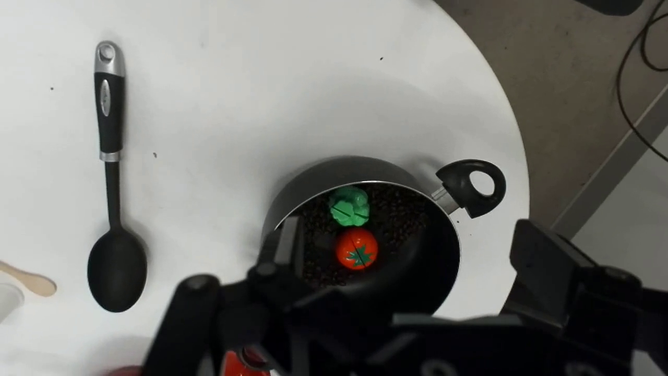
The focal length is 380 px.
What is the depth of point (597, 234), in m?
1.569
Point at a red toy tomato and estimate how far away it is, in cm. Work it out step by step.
Position in the image: (356, 244)
Endpoints: (336, 248), (377, 248)
Size in the image = 377 - 336 = 41 px
True size ~ 5.6 cm
Distance from the camera = focal length * true size / size in the image = 380 * 5.6 / 41 = 51.9 cm
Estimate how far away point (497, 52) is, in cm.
131.6
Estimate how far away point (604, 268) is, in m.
0.120
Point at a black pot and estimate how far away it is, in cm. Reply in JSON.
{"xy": [407, 286], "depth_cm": 56.3}
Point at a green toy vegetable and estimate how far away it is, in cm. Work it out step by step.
Position in the image: (348, 200)
Endpoints: (329, 206), (369, 206)
Size in the image = 369 - 329 = 40 px
True size ~ 5.2 cm
Distance from the camera = focal length * true size / size in the image = 380 * 5.2 / 40 = 49.4 cm
